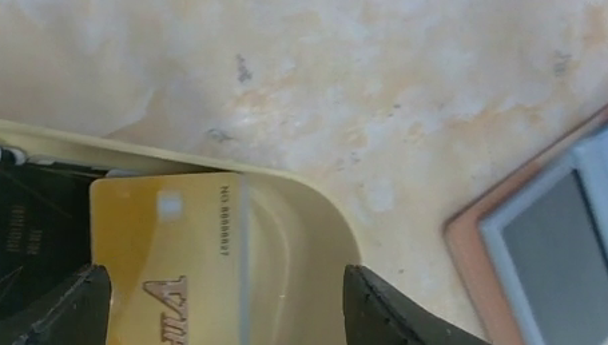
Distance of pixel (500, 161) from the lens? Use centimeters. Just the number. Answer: 27.0
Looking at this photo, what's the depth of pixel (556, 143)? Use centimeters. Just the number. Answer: 28.4
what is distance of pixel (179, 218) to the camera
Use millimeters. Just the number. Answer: 188
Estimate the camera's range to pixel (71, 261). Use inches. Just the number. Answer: 6.9
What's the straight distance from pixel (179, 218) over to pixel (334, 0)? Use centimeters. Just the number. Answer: 10.4
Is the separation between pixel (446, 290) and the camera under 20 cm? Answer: nope
